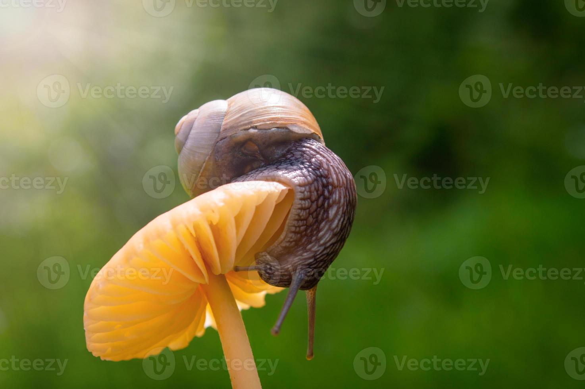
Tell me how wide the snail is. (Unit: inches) 0.8 inches
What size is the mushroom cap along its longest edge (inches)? 1.2 inches
